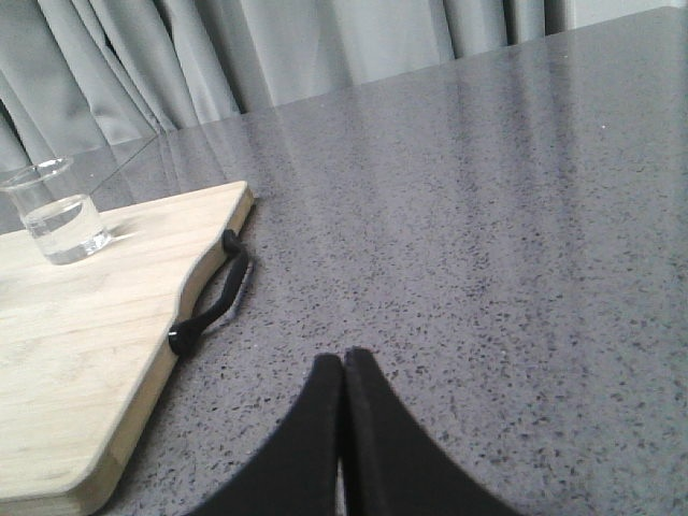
Measure how far the point at x=316, y=449 and the handle near x=231, y=286 are from each other. Answer: 218mm
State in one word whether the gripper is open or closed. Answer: Closed
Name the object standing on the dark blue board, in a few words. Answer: The board is pale wood, not dark blue; a clear glass stands on it.
Of the point at x=148, y=284 and the point at x=53, y=146, which lies nearer to the camera? Answer: the point at x=148, y=284
Please report the distance between the lens and the point at x=390, y=57. Answer: 692mm
Which is closest to the camera between the point at x=111, y=390 and the handle near x=231, y=286? Answer: the point at x=111, y=390
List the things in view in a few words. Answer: Wooden board, black handle, clear glass, speckled countertop, pale curtain, dark gripper tip
